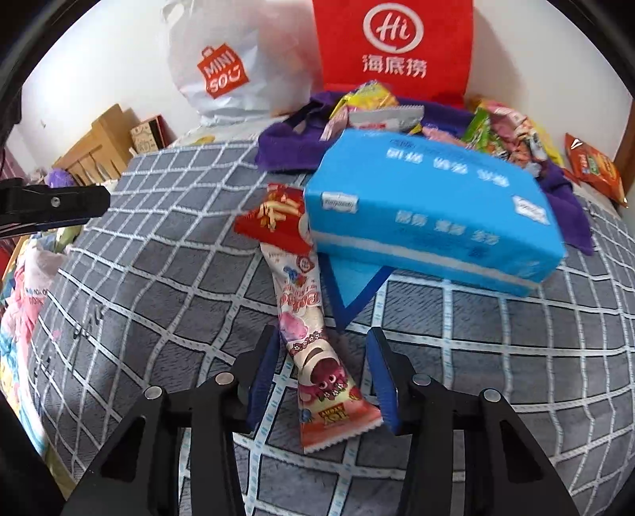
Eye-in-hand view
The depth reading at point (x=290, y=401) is 10.8 centimeters.
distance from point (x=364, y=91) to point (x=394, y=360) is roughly 25.7 centimeters
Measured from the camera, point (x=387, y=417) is 7.0 centimeters away.
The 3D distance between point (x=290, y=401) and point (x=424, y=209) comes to 11.5 centimeters.
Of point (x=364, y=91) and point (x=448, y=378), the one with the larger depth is point (x=364, y=91).
